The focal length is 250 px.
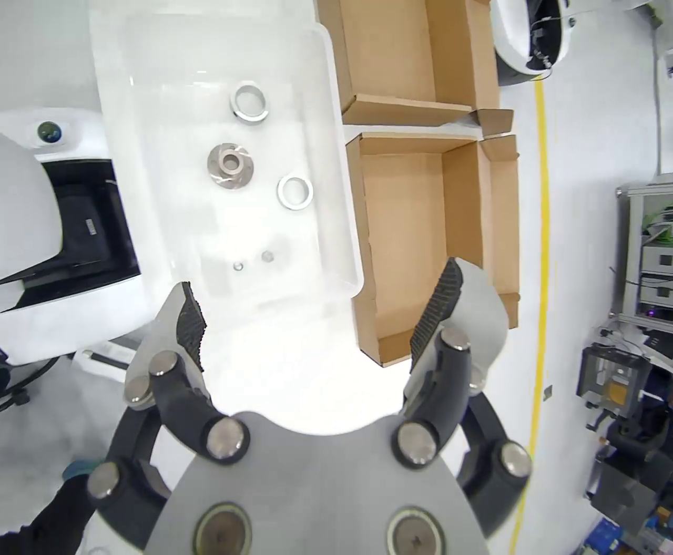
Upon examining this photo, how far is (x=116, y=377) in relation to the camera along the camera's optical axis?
0.813 metres

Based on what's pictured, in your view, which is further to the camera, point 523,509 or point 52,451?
point 523,509

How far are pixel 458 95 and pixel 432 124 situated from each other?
0.056m

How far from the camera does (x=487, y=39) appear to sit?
0.518 meters

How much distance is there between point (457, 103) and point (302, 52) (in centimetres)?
25.6

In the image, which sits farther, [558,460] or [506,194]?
[558,460]

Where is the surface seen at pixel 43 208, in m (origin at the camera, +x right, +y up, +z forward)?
(-0.347, 0.077, 0.301)

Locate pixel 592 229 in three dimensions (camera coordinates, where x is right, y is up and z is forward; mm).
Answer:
(2213, 328, 1880)

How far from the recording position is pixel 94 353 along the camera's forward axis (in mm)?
782

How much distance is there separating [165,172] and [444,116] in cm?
40.6

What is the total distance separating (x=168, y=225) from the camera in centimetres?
31.1

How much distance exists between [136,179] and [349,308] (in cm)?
33.2

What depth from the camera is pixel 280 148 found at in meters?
0.345

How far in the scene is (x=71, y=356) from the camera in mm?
808

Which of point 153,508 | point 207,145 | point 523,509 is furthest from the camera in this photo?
point 523,509

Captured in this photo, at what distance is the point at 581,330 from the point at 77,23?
3598mm

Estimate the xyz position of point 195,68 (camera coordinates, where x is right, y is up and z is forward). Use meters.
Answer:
(-0.153, 0.246, 0.298)

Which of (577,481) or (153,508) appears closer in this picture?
(153,508)

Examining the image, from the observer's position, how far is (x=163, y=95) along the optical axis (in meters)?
0.291

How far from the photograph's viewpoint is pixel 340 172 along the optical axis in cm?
28.3

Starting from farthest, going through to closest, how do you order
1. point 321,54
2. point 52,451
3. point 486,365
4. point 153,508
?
point 52,451 → point 321,54 → point 486,365 → point 153,508

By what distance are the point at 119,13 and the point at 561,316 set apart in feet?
9.184

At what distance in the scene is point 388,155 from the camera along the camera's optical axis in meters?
0.402
